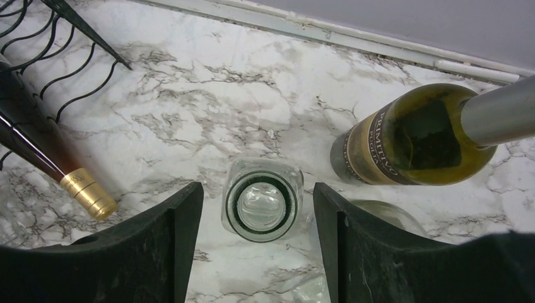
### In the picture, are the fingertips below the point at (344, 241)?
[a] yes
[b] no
[b] no

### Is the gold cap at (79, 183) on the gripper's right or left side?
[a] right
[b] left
[b] left

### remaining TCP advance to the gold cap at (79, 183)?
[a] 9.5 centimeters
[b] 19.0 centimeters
[a] 9.5 centimeters

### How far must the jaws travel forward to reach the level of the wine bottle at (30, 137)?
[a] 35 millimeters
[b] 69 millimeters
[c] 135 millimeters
[c] 135 millimeters

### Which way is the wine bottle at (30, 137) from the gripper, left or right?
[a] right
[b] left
[b] left

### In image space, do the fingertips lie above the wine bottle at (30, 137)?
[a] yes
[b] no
[b] no

